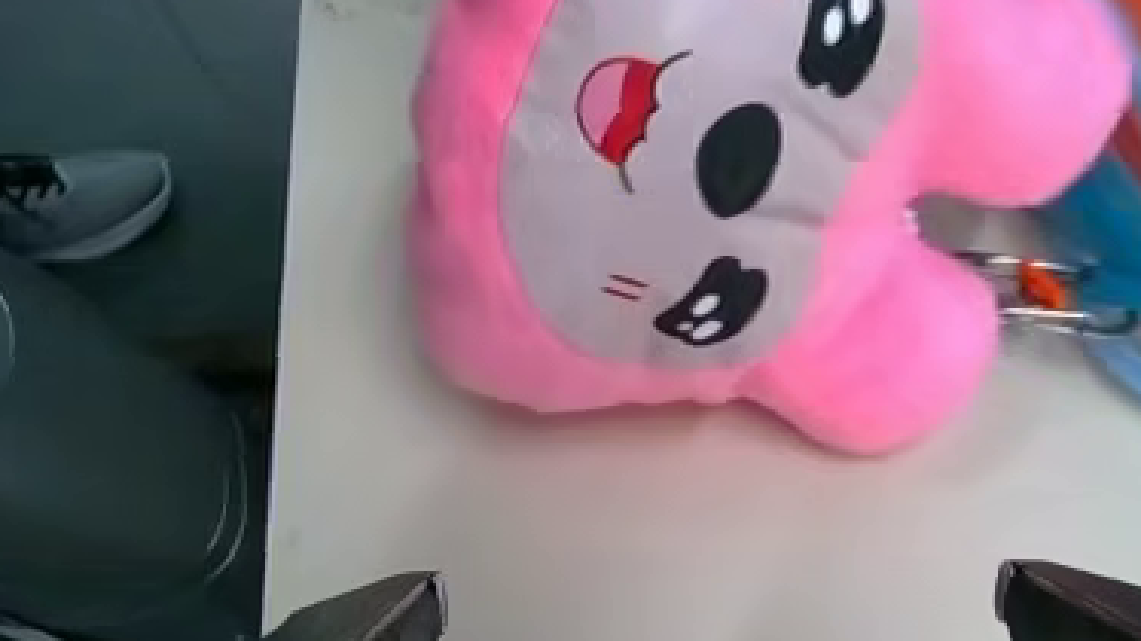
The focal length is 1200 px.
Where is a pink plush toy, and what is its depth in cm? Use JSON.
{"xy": [739, 151], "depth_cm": 14.4}
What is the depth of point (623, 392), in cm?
16.9
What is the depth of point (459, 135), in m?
0.14
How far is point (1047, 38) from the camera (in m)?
0.16
